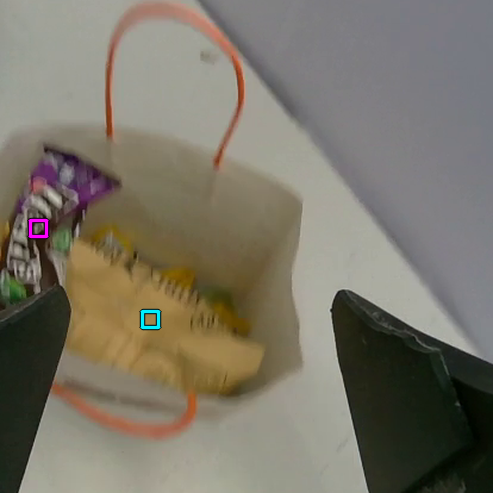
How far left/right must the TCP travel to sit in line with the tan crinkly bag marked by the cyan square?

About 1.6 inches left, I think.

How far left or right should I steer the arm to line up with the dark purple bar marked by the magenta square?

Maybe 4.2 inches left.

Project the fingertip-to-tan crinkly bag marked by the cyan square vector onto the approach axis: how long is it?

It's 3.0 inches.

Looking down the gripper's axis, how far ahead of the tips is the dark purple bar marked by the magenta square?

Around 4.4 inches to go.

